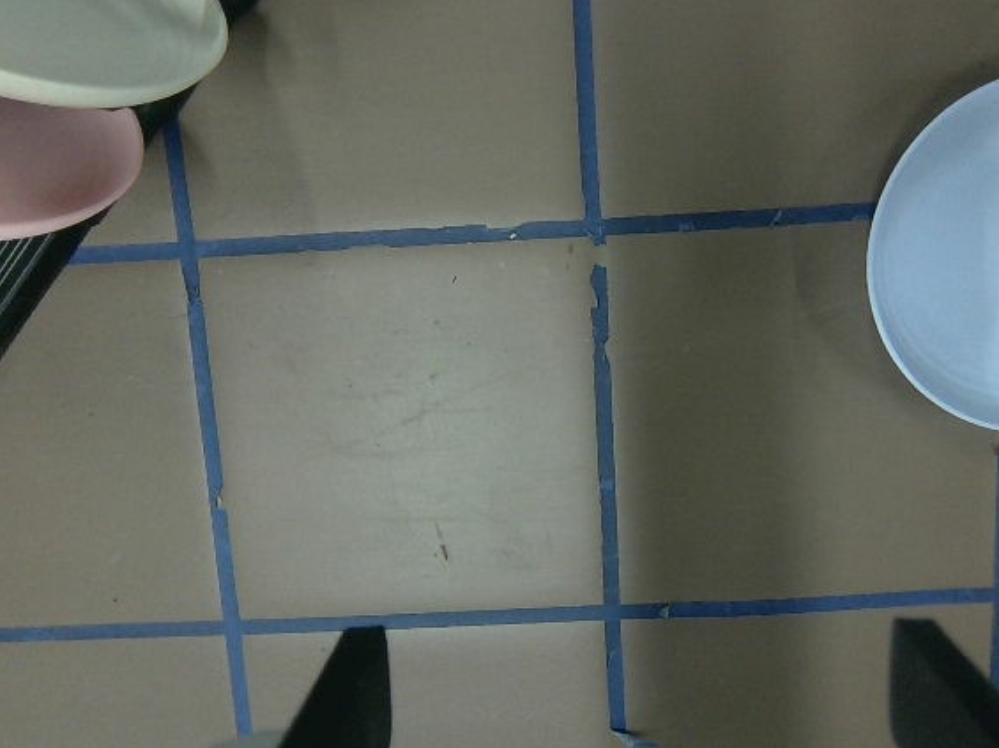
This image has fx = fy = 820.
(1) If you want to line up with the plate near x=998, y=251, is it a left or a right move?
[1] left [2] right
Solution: [2] right
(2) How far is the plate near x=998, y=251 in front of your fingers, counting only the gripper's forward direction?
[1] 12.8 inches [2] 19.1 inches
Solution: [1] 12.8 inches
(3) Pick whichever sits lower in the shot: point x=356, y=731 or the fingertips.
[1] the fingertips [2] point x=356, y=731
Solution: [2] point x=356, y=731
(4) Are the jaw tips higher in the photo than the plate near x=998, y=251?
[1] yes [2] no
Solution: [2] no
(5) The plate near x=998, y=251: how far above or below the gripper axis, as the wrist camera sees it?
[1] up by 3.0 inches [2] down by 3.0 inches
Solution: [1] up by 3.0 inches
